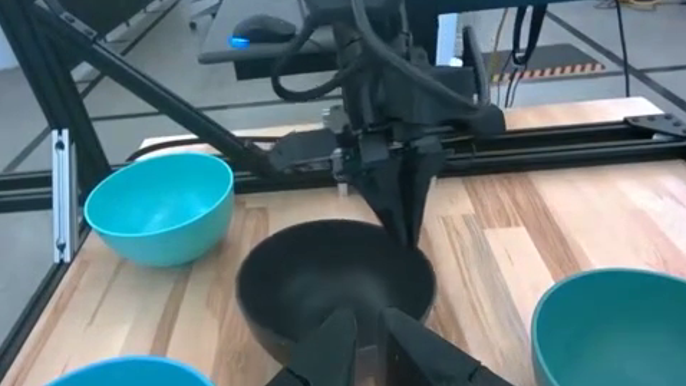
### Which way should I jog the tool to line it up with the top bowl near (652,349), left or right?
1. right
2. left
1

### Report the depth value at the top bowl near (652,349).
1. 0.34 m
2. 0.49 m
1

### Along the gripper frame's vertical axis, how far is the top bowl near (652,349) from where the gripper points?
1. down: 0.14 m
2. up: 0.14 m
1

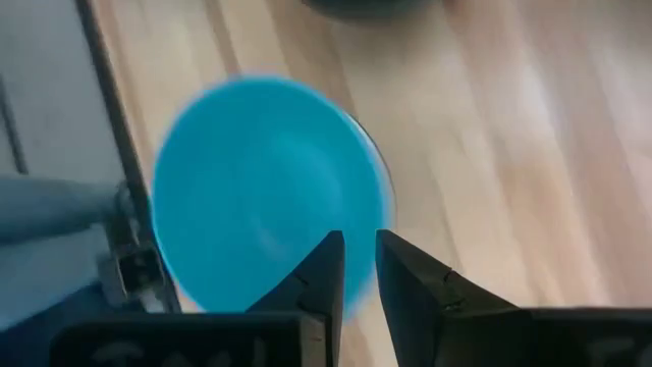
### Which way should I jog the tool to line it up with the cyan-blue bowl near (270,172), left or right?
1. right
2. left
2

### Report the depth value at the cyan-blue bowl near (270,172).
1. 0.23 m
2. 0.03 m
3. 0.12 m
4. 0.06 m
1

